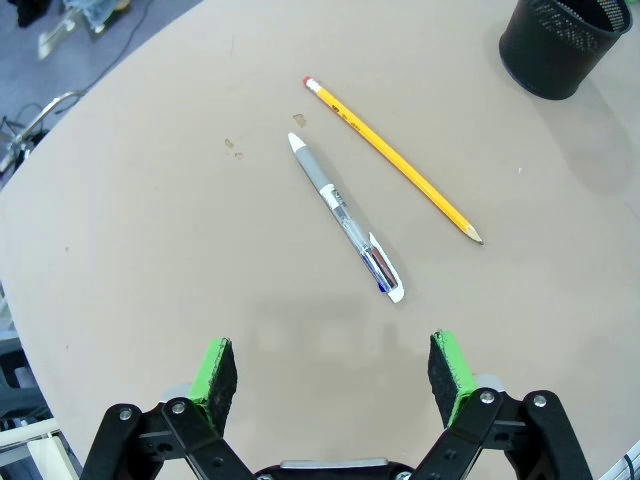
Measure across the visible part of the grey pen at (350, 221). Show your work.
Actual span ≈ 14.0 cm
Endpoints: (295, 135), (400, 299)
Span in pixels = √((400 − 295)² + (299 − 135)²) = 195 px
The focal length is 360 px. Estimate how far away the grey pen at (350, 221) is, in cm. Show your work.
Depth = focal length × actual span ÷ span in pixels = 360 × 14.0 ÷ 195 = 25.8 cm
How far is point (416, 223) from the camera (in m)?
0.243
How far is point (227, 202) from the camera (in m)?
0.266
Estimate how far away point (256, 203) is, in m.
0.262
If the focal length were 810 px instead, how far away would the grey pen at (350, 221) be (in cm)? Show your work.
Depth = focal length × actual span ÷ span in pixels = 810 × 14.0 ÷ 195 = 58.2 cm
